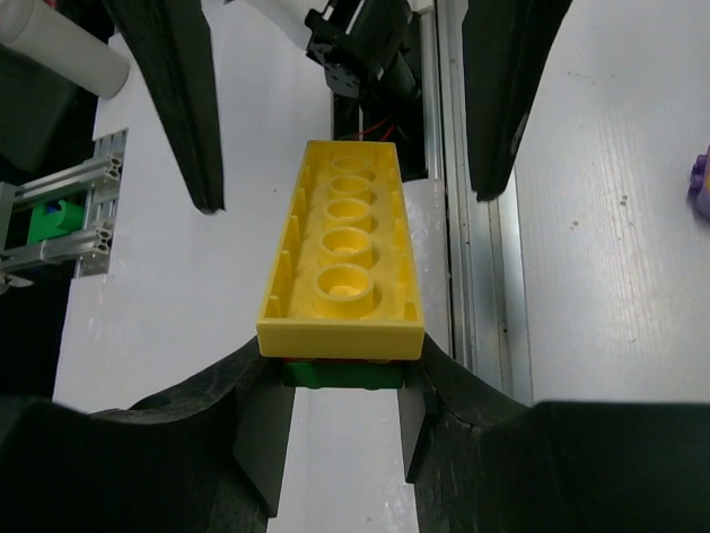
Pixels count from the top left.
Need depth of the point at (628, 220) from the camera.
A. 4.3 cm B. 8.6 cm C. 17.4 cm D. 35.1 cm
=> D
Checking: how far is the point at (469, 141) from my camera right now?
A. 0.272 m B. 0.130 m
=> B
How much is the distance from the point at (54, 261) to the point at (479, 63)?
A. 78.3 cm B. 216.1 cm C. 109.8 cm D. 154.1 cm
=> A
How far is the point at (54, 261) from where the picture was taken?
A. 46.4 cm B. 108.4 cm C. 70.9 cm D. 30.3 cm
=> C
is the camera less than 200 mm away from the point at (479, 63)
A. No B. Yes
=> B
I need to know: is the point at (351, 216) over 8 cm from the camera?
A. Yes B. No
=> A
